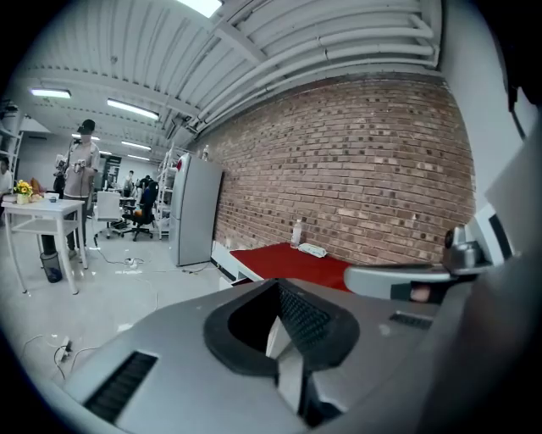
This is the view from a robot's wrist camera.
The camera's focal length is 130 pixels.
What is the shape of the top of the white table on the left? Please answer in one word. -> Rectangular
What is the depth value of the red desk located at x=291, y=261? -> around 69 cm
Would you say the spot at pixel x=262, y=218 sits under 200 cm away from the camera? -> yes
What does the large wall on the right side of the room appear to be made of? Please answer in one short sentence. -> It appears to be made of brick.
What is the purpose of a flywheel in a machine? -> Storing rotational energy
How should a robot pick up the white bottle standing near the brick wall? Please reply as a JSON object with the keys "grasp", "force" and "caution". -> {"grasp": "close the jaws around the sides of the body", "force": "gentle but firm", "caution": "keep it upright in case it contains liquid"}
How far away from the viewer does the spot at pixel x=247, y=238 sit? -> around 144 cm
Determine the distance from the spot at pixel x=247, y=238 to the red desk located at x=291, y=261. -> around 85 cm
